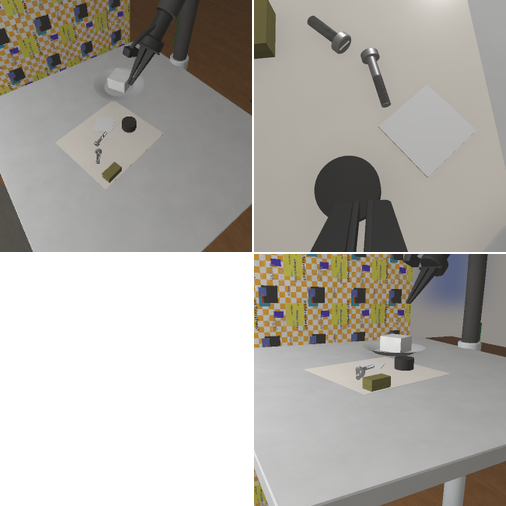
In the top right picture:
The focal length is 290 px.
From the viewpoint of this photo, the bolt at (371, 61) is 30 cm away.
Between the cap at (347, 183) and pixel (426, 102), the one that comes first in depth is the cap at (347, 183).
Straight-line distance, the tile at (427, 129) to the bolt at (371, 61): 9 cm.
